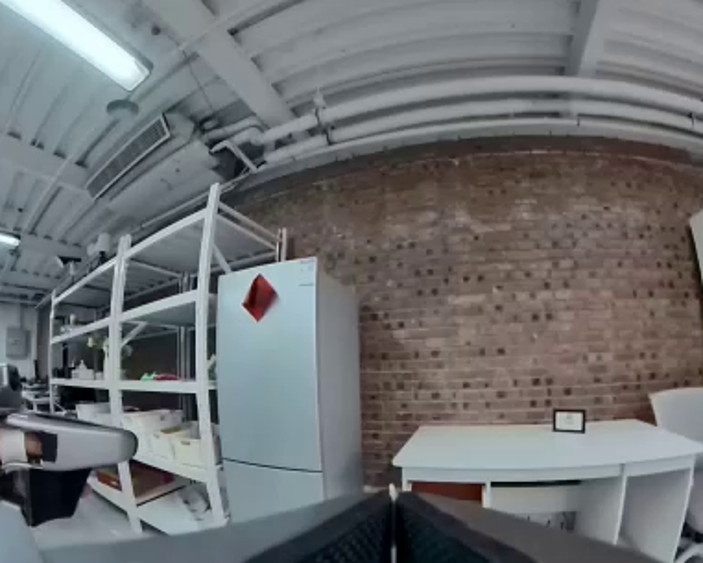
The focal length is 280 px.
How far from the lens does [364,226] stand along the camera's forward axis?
185.3 centimetres

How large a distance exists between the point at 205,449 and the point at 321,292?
0.90m

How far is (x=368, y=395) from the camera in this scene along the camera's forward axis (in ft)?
5.04

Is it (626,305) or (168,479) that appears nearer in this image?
(626,305)

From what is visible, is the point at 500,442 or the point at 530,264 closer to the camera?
the point at 500,442

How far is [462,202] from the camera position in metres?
1.67

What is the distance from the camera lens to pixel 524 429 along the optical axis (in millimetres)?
1079

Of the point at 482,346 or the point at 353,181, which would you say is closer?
the point at 482,346

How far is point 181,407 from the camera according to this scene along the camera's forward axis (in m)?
2.18

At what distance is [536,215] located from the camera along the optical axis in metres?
1.48

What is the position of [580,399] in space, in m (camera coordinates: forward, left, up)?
(1.098, -1.232, -0.579)

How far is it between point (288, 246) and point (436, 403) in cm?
144.5

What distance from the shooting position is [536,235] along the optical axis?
144.7 cm

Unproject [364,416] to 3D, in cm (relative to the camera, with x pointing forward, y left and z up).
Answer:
(150.8, -6.0, -78.5)

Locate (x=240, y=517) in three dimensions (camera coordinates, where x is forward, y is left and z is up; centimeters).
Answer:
(98.2, 57.4, -104.7)

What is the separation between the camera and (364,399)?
153.6cm

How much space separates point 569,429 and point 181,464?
6.397 ft

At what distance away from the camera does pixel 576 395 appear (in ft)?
3.65

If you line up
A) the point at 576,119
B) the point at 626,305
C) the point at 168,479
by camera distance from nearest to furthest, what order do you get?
the point at 626,305 < the point at 576,119 < the point at 168,479

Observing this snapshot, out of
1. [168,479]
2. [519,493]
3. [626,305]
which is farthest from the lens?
[168,479]

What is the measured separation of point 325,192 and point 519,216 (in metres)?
1.30

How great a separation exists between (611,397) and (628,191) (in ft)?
4.37

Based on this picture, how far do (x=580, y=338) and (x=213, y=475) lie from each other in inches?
79.45
